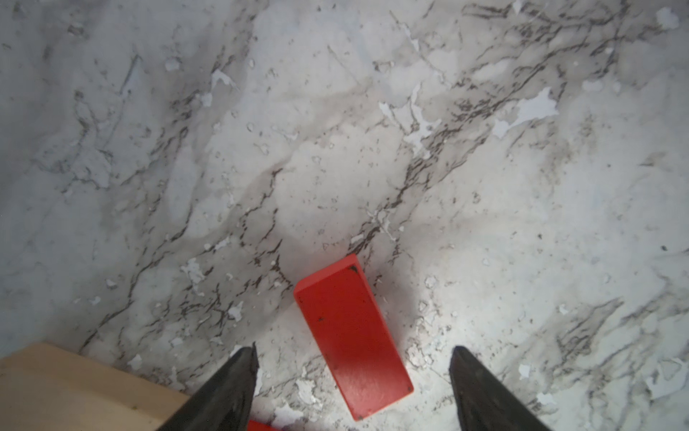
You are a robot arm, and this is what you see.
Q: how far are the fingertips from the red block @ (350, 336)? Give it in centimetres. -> 0.7 cm
